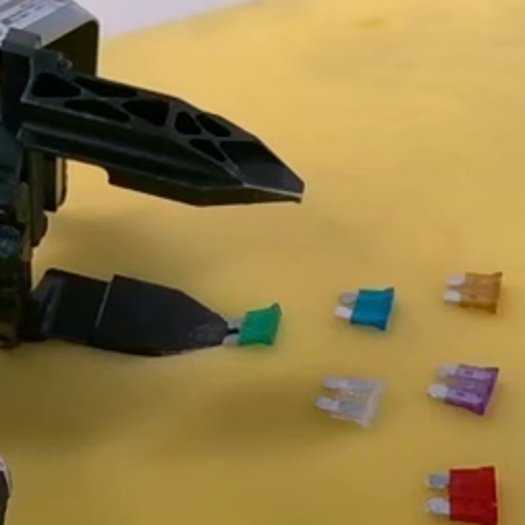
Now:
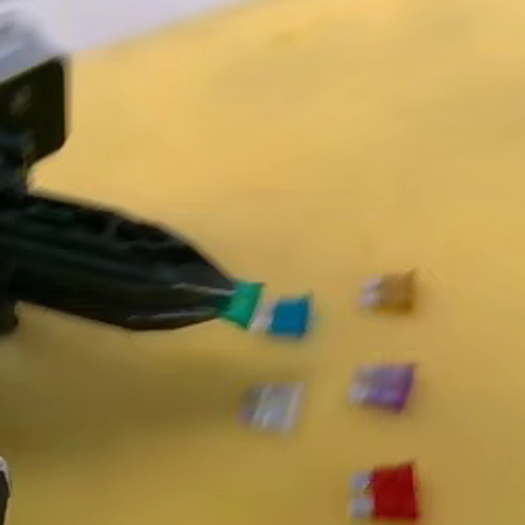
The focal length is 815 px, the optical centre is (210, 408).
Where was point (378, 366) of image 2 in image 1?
[461, 366]
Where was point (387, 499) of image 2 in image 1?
[464, 503]
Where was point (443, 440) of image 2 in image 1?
[524, 448]
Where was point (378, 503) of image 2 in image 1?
[455, 507]
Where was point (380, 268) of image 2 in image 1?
[467, 265]
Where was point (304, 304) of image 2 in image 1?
[386, 296]
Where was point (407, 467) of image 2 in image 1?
[487, 473]
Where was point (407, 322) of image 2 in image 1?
[494, 321]
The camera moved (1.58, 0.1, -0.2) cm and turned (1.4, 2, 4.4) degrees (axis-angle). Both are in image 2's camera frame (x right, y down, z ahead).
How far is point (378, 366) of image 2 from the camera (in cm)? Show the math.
Same point in image 1: (461, 366)
Lens distortion: small
Corrected for the turn = (461, 366) rotated by (-1.4, -2, -4.4) degrees = (427, 368)
Disparity in x = 427 − 378 = 49 px
Pixels from centre = 427 − 210 = 217 px
Depth = (focal length × move right − pixels from centre × move ahead) ÷ disparity = (815 × 1.58 − 217 × (-0.2)) ÷ 49 = (1287.7 − (-43.4)) ÷ 49 = 1331.1 ÷ 49 = 27.2 cm
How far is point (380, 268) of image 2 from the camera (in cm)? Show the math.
Same point in image 1: (467, 265)
Lens distortion: small
Corrected for the turn = (467, 265) rotated by (-1.4, -2, -4.4) degrees = (424, 269)
Disparity in x = 424 − 380 = 44 px
Pixels from centre = 424 − 210 = 214 px
Depth = (focal length × move right − pixels from centre × move ahead) ÷ disparity = (815 × 1.58 − 214 × (-0.2)) ÷ 44 = (1287.7 − (-42.8)) ÷ 44 = 1330.5 ÷ 44 = 30.2 cm
